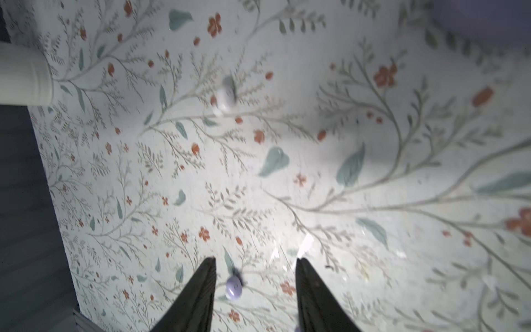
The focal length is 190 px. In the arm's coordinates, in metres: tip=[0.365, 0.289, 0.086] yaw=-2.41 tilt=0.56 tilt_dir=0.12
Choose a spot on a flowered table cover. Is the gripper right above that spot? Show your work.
Flowered table cover: pixel (362, 166)
Going straight down, the gripper lands at: (298, 213)
Offset right in the picture ≈ 0.045 m
Offset up in the picture ≈ 0.043 m
Picture right, in the arm's axes = (cos(yaw), sin(yaw)) = (cos(-2.41), sin(-2.41)) = (-0.744, -0.668)
Picture up, in the arm's axes = (-sin(yaw), cos(yaw)) = (0.668, -0.744)
Move = offset right · picture right + offset up · picture up = 0.045 · (-0.744, -0.668) + 0.043 · (0.668, -0.744) = (-0.005, -0.062) m
New position = tip + move = (0.365, 0.289) + (-0.005, -0.062) = (0.360, 0.227) m
Distance to move = √((-0.005)² + (-0.062)²) = 0.062 m
Lined up (within 0.02 m)? 0.062 ≥ 0.02, so no
